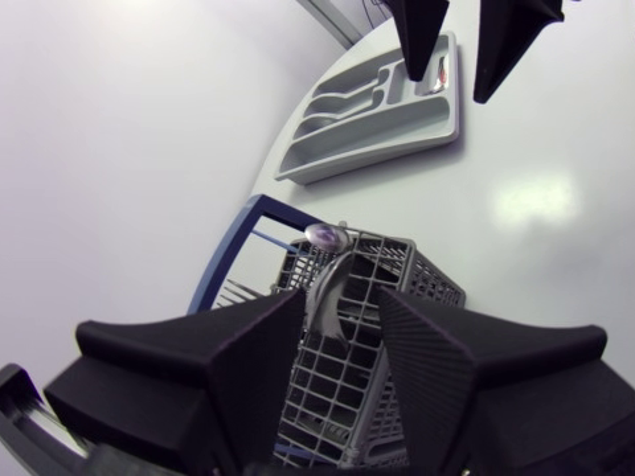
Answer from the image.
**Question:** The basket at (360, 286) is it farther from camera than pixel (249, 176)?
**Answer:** no

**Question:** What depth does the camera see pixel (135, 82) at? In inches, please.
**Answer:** I'd say 23.1 in.

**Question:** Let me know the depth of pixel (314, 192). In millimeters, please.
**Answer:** Depth: 555 mm.

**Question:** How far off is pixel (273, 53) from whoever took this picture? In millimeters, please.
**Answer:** Somewhere near 873 mm.

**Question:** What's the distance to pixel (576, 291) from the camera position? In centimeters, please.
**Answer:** Maybe 18.5 cm.

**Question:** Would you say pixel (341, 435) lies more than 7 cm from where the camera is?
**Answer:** yes

